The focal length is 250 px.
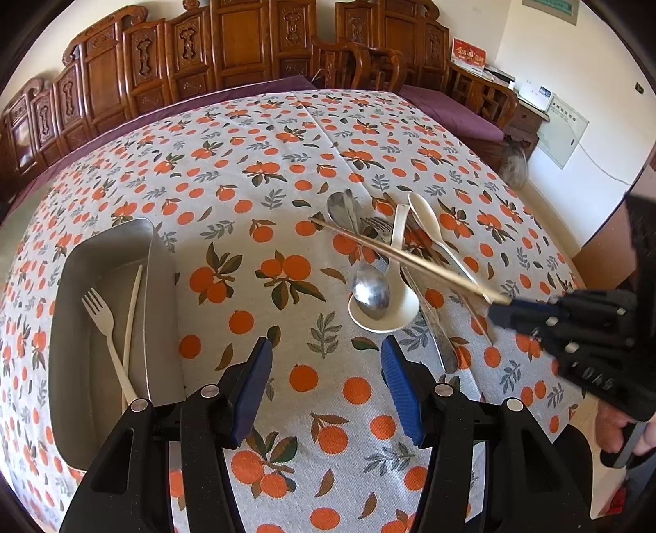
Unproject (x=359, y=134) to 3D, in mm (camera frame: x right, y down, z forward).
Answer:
(55, -245, 376)

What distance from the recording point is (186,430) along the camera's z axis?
55 millimetres

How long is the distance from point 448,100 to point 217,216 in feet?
4.254

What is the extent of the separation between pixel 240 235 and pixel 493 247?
11.57 inches

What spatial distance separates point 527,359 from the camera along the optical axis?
0.189 m

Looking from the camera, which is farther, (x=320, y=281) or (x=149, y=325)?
(x=320, y=281)

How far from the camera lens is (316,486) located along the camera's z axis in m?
0.132

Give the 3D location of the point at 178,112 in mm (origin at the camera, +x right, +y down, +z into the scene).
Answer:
(-576, -640, 686)

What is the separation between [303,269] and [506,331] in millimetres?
212

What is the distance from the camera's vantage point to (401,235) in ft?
0.788

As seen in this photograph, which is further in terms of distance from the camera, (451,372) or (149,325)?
(451,372)

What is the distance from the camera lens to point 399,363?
9.6 cm

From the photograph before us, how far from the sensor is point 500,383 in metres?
0.177

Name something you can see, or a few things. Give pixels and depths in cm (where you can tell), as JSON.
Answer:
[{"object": "orange-print tablecloth", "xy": [254, 163], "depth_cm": 30.8}, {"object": "tan chopstick", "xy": [410, 260], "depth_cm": 22.3}, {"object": "white soup spoon", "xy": [385, 317], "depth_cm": 20.3}, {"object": "cream fork", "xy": [103, 320]}, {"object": "metal tray", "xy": [161, 327], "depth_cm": 15.3}, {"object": "metal spoon", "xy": [370, 291], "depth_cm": 19.9}]

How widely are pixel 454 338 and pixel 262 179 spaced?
0.277 meters

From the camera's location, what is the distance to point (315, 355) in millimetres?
185

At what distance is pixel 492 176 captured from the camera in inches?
14.23

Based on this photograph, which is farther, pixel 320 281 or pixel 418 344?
pixel 320 281
